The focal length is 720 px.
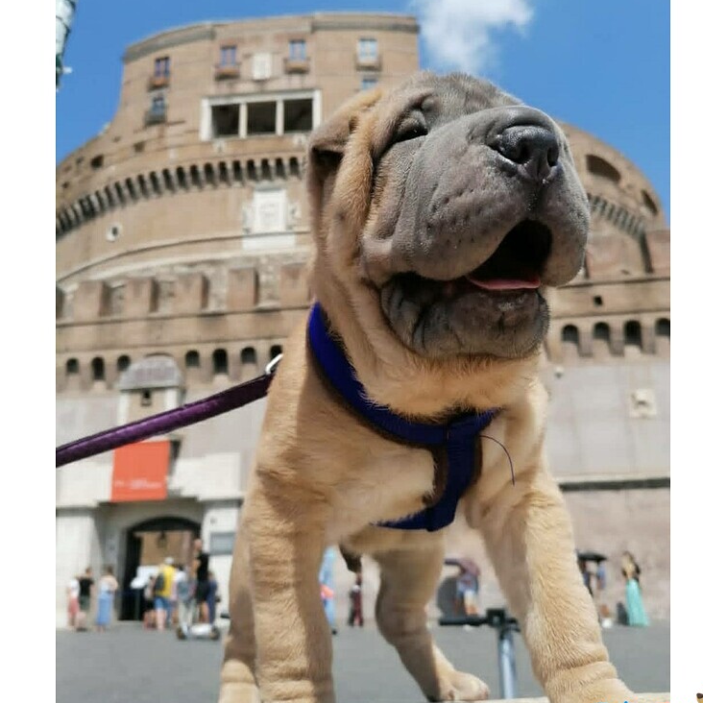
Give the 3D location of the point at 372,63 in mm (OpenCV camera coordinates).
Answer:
(862, -11953, 29993)

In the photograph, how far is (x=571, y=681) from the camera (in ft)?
4.77

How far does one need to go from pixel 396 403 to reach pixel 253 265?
83.4 ft

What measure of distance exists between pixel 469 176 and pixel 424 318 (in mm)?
267

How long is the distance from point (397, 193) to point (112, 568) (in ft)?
60.2

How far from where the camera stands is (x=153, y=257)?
28.2 meters

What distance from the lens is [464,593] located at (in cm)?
1499

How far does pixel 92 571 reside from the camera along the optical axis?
17.4m

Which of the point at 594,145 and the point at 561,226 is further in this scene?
the point at 594,145

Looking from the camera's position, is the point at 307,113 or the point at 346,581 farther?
the point at 307,113

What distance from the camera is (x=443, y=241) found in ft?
4.08

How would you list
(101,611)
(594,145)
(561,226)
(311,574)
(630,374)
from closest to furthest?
1. (561,226)
2. (311,574)
3. (101,611)
4. (630,374)
5. (594,145)

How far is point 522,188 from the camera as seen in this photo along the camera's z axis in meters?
1.22

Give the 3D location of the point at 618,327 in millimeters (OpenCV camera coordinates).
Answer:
(6962, -640, 18693)

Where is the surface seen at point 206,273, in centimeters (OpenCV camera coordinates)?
(-503, -271, 2500)

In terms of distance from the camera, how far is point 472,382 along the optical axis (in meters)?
1.39

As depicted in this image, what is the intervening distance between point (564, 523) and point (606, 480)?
1647cm

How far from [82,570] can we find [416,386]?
58.5 ft

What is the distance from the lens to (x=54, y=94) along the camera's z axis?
180cm

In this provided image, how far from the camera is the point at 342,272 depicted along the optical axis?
4.86ft

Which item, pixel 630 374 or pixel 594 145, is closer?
pixel 630 374

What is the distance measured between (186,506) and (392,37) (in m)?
21.9

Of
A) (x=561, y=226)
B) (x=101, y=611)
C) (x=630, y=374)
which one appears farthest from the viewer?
(x=630, y=374)
